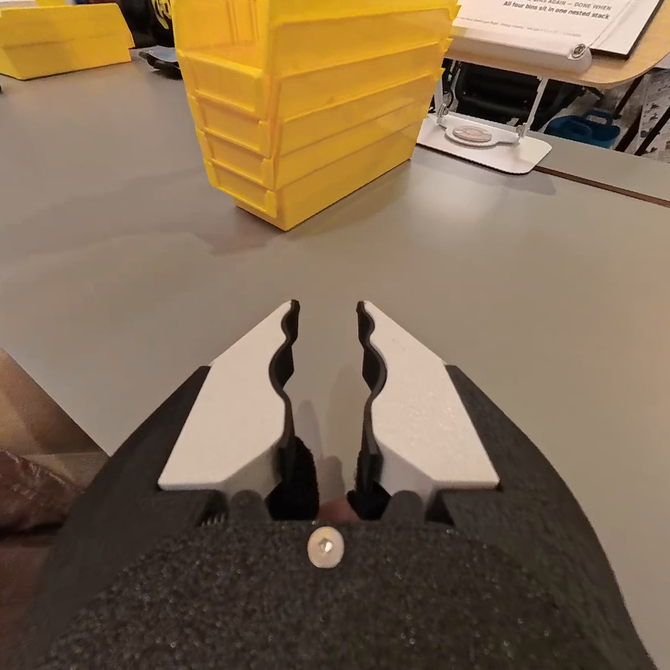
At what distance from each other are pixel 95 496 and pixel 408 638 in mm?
61

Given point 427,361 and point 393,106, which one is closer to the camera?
point 427,361

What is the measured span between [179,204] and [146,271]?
11.5cm

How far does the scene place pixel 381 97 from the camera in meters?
0.319

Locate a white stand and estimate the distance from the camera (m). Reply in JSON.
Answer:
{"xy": [492, 147], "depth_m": 0.490}

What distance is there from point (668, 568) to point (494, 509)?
0.595ft

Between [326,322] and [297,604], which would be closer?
[297,604]

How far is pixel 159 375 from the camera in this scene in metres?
0.204

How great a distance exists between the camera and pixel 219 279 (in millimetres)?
267

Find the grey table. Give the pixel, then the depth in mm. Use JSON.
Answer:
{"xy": [123, 246], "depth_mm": 287}

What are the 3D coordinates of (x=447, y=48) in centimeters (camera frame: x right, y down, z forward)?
(13.0, -33.5, 36.1)

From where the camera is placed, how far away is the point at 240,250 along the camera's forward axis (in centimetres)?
29.3

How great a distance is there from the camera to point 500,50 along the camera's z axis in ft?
1.159

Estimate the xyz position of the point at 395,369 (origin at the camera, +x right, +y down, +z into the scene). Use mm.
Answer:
(18, 10, 92)

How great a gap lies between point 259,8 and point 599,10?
34.3 centimetres

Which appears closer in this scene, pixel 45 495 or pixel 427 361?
pixel 427 361

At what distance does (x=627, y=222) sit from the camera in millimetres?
367

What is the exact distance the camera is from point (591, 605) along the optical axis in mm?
47

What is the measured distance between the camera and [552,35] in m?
0.334
